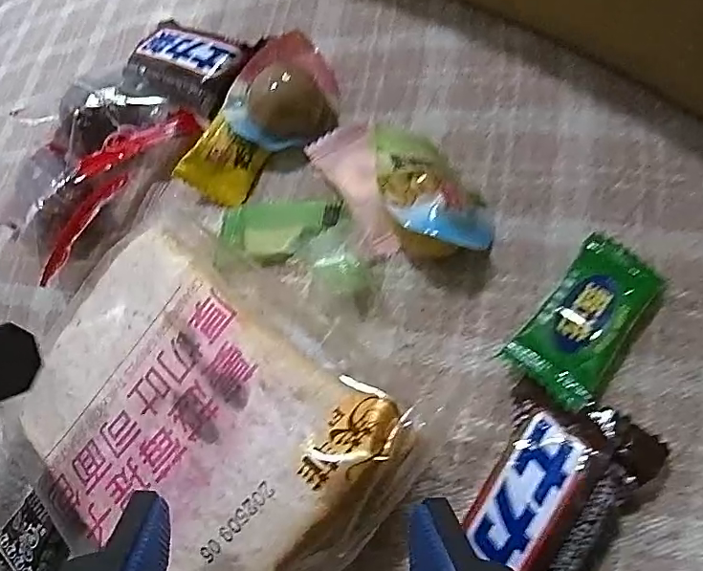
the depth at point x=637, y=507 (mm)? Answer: I'd estimate 126 millimetres.
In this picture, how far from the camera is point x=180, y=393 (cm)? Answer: Point x=180, y=393 sits about 14.2 centimetres away.
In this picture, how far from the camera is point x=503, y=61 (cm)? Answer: About 18.9 centimetres from the camera.
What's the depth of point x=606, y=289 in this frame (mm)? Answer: The depth is 144 millimetres.
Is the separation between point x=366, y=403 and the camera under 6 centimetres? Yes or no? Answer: no
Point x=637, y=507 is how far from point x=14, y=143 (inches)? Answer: It's about 12.7 inches.
